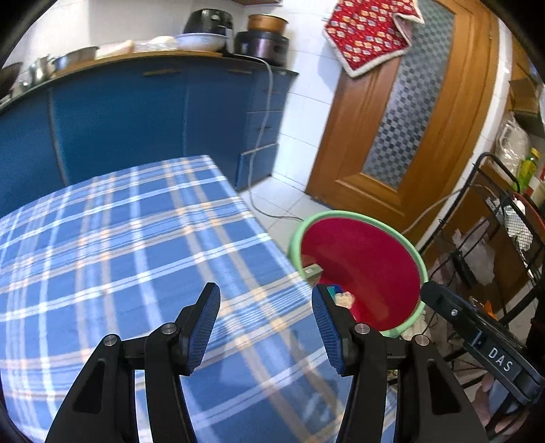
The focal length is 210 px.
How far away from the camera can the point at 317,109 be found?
3.610ft

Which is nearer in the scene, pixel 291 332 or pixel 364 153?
pixel 291 332

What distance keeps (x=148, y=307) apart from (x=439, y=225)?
28.68 inches

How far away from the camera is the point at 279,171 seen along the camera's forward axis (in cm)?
148.7

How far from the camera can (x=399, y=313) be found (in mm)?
309

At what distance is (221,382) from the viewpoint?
0.137m

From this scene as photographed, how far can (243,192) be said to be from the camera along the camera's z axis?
4.317 feet

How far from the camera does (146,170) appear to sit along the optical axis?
1.119 feet

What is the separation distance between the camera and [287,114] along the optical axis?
1206 millimetres

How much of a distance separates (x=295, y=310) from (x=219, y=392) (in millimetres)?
108

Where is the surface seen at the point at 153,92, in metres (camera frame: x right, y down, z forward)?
(-0.358, -0.440, 0.478)

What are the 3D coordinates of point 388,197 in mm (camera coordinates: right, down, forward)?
(730, -212, 1110)

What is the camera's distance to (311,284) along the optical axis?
18.36 inches

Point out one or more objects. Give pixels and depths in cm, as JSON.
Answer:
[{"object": "blue plaid tablecloth", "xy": [136, 239], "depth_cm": 22.7}, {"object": "red bin", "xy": [368, 259], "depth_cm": 42.3}, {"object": "wooden door", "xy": [392, 143], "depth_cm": 94.1}]

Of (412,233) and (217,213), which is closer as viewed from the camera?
(217,213)

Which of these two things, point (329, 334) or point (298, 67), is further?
point (298, 67)

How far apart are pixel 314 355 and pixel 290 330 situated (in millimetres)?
35

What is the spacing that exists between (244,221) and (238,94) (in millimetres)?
802
